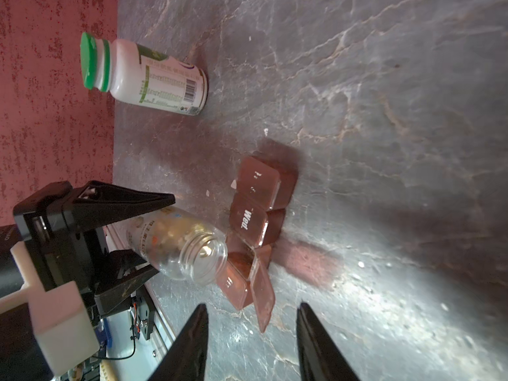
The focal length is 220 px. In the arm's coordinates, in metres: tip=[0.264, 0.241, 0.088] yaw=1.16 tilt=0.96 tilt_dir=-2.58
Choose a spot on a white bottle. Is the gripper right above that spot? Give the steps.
White bottle: pixel (144, 76)
Spot straight below the gripper: (334, 275)
Gap right in the image ≈ -0.138 m
Gap up in the image ≈ 0.148 m
Image right, in the arm's axes = (cos(yaw), sin(yaw)) = (cos(1.16), sin(1.16)) = (0.399, 0.917)
Image up, in the arm's axes = (-sin(yaw), cos(yaw)) = (-0.917, 0.399)
Move = gap right × image right + gap up × image up = -0.138 × (0.399, 0.917) + 0.148 × (-0.917, 0.399) = (-0.191, -0.067) m
Target = tip + move = (0.264, 0.241) + (-0.191, -0.067) = (0.073, 0.174) m
Length of the move = √((-0.191)² + (-0.067)²) = 0.202 m
Lined up (within 0.02 m)? 0.202 ≥ 0.02, so no
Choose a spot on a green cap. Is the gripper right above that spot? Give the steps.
Green cap: pixel (89, 43)
Spot straight below the gripper: (334, 275)
Gap right in the image ≈ -0.141 m
Gap up in the image ≈ 0.162 m
Image right, in the arm's axes = (cos(yaw), sin(yaw)) = (cos(1.16), sin(1.16)) = (0.399, 0.917)
Image up, in the arm's axes = (-sin(yaw), cos(yaw)) = (-0.917, 0.399)
Move = gap right × image right + gap up × image up = -0.141 × (0.399, 0.917) + 0.162 × (-0.917, 0.399) = (-0.205, -0.065) m
Target = tip + move = (0.264, 0.241) + (-0.205, -0.065) = (0.059, 0.176) m
Length of the move = √((-0.205)² + (-0.065)²) = 0.215 m
Lined up (within 0.02 m)? 0.215 ≥ 0.02, so no
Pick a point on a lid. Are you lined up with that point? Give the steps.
Lid: pixel (262, 289)
Spot straight below the gripper: (334, 275)
Gap right in the image ≈ -0.032 m
Gap up in the image ≈ -0.009 m
Image right, in the arm's axes = (cos(yaw), sin(yaw)) = (cos(1.16), sin(1.16)) = (0.399, 0.917)
Image up, in the arm's axes = (-sin(yaw), cos(yaw)) = (-0.917, 0.399)
Move = gap right × image right + gap up × image up = -0.032 × (0.399, 0.917) + (-0.009) × (-0.917, 0.399) = (-0.005, -0.033) m
Target = tip + move = (0.264, 0.241) + (-0.005, -0.033) = (0.259, 0.208) m
Length of the move = √((-0.005)² + (-0.033)²) = 0.033 m
Lined up (within 0.02 m)? 0.033 ≥ 0.02, so no
